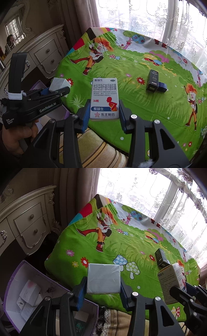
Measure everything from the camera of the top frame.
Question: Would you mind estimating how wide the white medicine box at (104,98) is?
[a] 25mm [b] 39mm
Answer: [b] 39mm

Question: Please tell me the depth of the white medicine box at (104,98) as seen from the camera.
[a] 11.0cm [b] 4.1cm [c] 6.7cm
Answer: [a] 11.0cm

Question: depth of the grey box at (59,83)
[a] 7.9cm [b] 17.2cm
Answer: [b] 17.2cm

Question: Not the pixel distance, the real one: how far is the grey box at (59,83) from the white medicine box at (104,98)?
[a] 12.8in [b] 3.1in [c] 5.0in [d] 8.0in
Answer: [c] 5.0in

